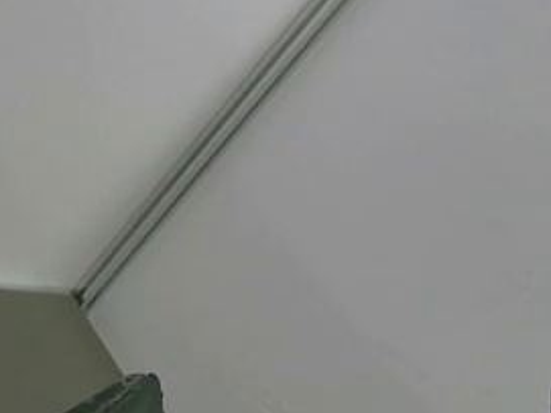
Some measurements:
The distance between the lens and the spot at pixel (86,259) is 115.7 cm.
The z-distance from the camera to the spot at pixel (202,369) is 108.3 cm.
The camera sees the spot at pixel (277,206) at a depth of 105.7 cm.
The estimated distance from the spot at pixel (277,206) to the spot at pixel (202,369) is 24.6 cm.
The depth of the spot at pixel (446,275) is 90.7 cm.
